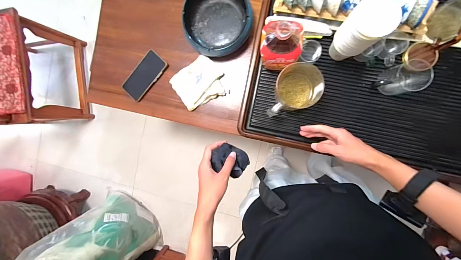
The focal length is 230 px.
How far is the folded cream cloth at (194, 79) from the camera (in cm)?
70.5
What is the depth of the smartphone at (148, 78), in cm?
73.8
